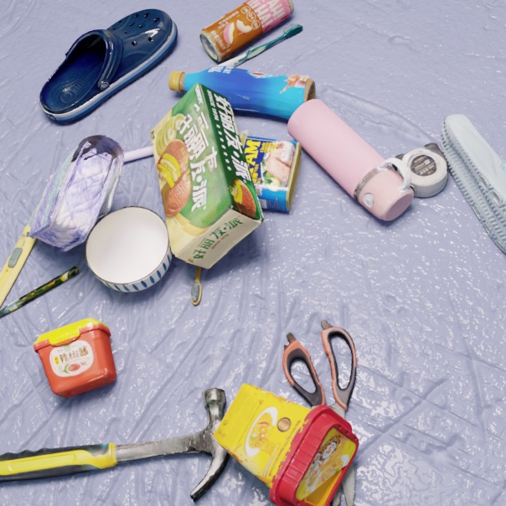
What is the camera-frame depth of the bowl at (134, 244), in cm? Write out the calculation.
Opposite edges: (85, 256), (172, 256)
Real span across the line of sight ≈ 11.7 cm
Span in pixels = 172 - 85 = 87 px
Focal length ≈ 770 px
Distance = focal length × real span / span in pixels = 770 × 11.7 / 87 = 103.6 cm
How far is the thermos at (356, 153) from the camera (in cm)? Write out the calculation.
Opposite edges: (295, 109), (404, 211)
Real span across the line of sight ≈ 20.1 cm
Span in pixels = √((404 - 295)² + (211 - 109)²) = 149 px
Distance = focal length × real span / span in pixels = 770 × 20.1 / 149 = 103.9 cm
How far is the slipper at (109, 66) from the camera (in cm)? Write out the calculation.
Opposite edges: (41, 105), (169, 15)
Real span across the line of sight ≈ 24.6 cm
Span in pixels = √((169 - 41)² + (105 - 15)²) = 156 px
Distance = focal length × real span / span in pixels = 770 × 24.6 / 156 = 121.4 cm
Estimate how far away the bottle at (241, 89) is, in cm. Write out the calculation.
Opposite edges: (169, 79), (315, 96)
Real span across the line of sight ≈ 21.8 cm
Span in pixels = √((315 - 169)² + (96 - 79)²) = 147 px
Distance = focal length × real span / span in pixels = 770 × 21.8 / 147 = 114.2 cm
